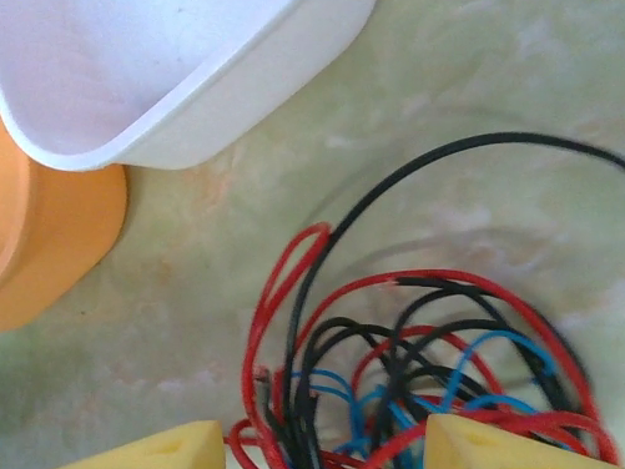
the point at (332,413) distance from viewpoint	19.9 centimeters
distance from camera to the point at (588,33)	16.3 centimeters
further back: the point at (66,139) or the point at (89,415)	The point at (89,415)
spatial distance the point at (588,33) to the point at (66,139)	19.4 centimeters
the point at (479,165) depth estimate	17.7 centimeters
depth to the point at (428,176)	18.5 centimeters
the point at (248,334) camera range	21.2 centimeters
